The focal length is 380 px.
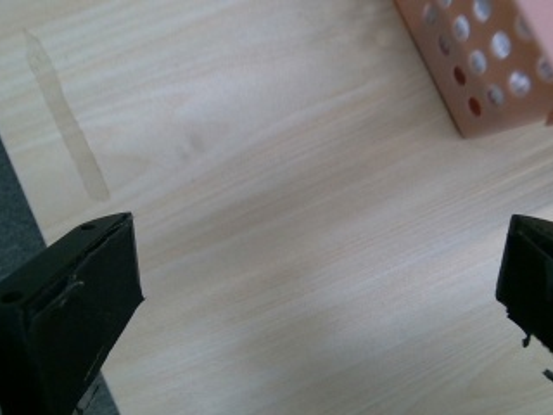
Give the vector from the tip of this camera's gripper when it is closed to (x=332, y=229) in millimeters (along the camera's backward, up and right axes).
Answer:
(-71, -3, 16)

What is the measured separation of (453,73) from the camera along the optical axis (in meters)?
0.166

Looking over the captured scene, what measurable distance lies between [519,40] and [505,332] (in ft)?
0.455

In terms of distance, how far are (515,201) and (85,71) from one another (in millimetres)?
223

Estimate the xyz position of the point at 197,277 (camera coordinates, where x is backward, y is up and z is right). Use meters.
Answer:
(-0.182, -0.034, -0.038)

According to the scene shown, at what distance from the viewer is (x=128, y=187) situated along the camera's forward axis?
182mm

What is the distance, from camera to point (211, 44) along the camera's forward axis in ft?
0.605

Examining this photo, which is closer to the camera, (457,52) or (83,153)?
(457,52)

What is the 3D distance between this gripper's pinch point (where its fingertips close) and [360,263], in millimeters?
79

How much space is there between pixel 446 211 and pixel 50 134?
19.7cm

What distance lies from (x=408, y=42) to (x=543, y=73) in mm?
82

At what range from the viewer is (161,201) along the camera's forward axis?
18.2cm

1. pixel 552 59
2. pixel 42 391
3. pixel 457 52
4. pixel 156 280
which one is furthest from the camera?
pixel 156 280

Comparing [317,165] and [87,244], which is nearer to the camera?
[87,244]

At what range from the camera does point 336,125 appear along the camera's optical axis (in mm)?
185

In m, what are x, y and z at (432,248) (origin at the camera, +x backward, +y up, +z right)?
(-0.185, -0.020, 0.078)

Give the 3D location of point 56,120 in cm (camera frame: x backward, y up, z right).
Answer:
(-18.2, 4.2, -10.6)

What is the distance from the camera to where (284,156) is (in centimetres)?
18.4

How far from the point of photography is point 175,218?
18.2 centimetres

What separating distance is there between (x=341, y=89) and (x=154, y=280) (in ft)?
0.429

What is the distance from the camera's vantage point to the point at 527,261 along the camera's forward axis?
0.259ft

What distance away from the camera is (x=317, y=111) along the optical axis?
0.607 ft

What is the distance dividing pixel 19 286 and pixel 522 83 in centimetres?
15.6

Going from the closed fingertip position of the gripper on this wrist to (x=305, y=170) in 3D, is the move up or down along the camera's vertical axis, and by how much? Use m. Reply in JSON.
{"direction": "up", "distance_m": 0.026}

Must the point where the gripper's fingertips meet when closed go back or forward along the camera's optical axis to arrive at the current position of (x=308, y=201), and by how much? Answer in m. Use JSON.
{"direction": "forward", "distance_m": 0.071}

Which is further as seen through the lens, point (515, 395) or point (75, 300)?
point (515, 395)

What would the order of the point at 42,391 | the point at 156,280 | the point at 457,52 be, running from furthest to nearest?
1. the point at 156,280
2. the point at 457,52
3. the point at 42,391
